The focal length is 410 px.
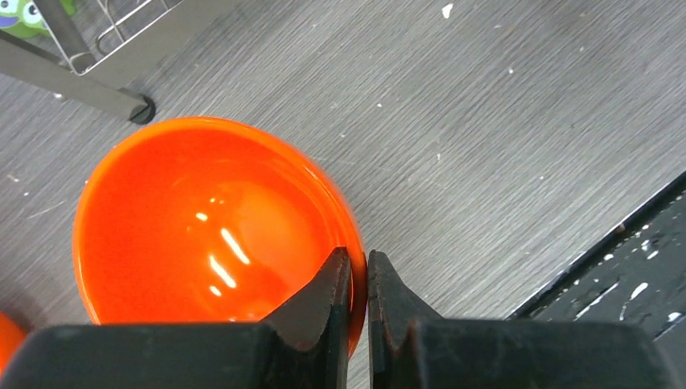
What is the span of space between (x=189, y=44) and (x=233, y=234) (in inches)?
8.44

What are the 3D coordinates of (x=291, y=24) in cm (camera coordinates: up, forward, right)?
(12.7, 31.1, -3.8)

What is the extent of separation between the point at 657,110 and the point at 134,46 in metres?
0.34

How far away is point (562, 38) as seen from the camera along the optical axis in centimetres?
27.6

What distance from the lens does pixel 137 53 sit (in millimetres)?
260

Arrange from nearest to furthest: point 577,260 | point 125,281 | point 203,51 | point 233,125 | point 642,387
point 642,387 → point 233,125 → point 125,281 → point 577,260 → point 203,51

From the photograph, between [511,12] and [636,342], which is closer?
[636,342]

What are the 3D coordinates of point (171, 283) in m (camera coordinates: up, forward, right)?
(-0.037, 0.173, -0.072)

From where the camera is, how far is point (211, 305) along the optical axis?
176 millimetres

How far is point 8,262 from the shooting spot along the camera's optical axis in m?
0.34

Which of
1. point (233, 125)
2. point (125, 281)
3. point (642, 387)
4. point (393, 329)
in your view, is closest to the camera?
point (642, 387)

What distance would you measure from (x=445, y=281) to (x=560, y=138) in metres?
0.13

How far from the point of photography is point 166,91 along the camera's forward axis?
326mm

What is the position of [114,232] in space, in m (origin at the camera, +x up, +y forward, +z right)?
(-0.015, 0.159, -0.087)

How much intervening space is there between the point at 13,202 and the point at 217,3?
0.24 m

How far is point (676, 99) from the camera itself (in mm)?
261

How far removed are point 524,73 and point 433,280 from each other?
15.8cm

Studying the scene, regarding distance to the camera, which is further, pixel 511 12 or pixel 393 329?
pixel 511 12

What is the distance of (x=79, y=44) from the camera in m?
0.27

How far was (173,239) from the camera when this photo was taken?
0.17m

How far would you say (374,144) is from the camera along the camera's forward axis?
0.29 m

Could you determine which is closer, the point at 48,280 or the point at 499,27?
the point at 499,27

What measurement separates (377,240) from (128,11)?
0.27 metres
